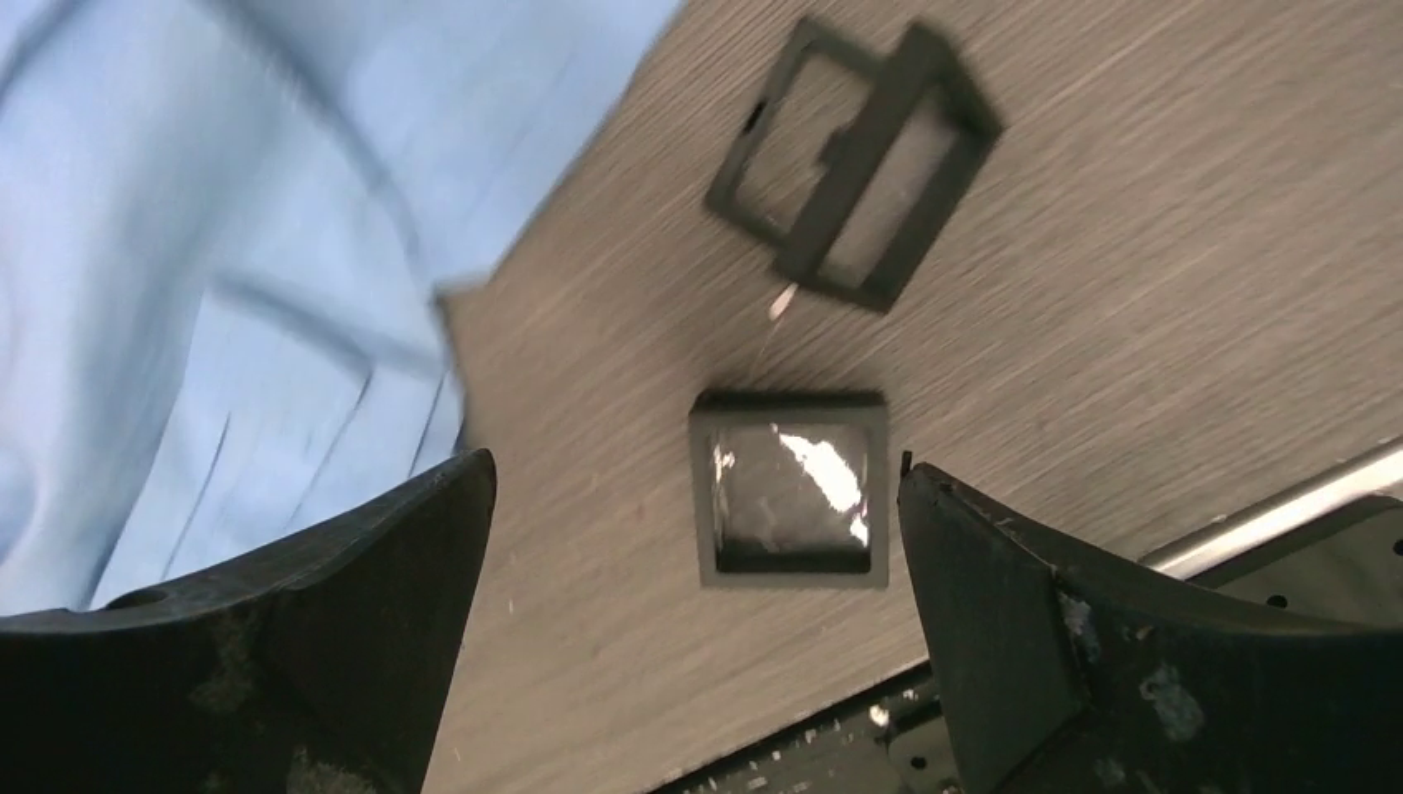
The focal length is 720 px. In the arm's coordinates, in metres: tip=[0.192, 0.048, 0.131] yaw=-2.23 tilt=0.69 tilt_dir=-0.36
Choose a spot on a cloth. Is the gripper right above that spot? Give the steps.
Cloth: at (285, 164)
Spot straight below the gripper: (776, 370)
Error right in the image ≈ -0.166 m
Error up in the image ≈ 0.072 m
Image right, in the arm's axes = (cos(yaw), sin(yaw)) = (cos(-2.23), sin(-2.23)) = (-0.612, -0.790)
Image up, in the arm's axes = (-sin(yaw), cos(yaw)) = (0.790, -0.612)
Move = error right * image right + error up * image up = -0.166 * (-0.612, -0.790) + 0.072 * (0.790, -0.612) = (0.158, 0.087) m
Target = tip + move = (0.192, 0.048) + (0.158, 0.087) = (0.350, 0.135) m
Length of the move = sqrt(0.158^2 + 0.087^2) = 0.180 m
Lined up (within 0.02 m)? 0.180 >= 0.02, so no
